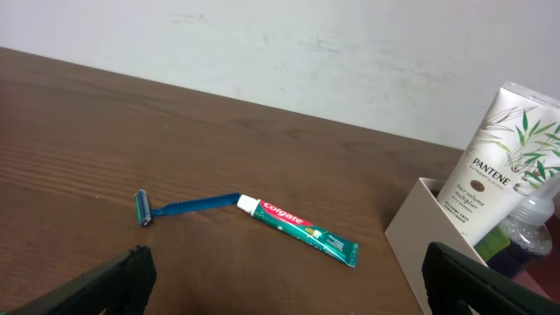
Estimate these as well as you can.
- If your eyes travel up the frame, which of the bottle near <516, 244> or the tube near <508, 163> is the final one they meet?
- The tube
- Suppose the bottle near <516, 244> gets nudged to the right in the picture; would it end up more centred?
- No
